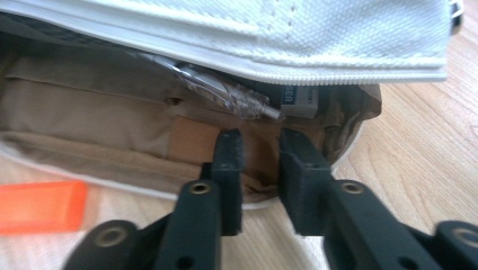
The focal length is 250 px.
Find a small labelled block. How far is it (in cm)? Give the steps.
Pixel: (299, 96)
Edges: (282, 101), (317, 101)
Size in pixels = 317 − 282 = 35 px
True size ≈ 1.8 cm
Depth = focal length × true size ÷ size in pixels = 250 × 1.8 ÷ 35 = 12.9 cm
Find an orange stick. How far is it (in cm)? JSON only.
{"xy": [40, 205], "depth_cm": 11.3}
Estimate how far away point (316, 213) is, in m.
0.077
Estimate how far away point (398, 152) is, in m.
0.127
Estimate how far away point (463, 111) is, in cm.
13.3
